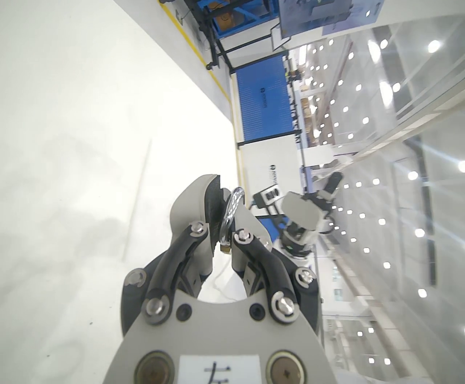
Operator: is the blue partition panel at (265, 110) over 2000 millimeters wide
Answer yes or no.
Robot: no
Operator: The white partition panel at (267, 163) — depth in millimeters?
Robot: 3168 millimeters
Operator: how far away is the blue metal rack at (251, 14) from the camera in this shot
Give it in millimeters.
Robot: 2271 millimeters
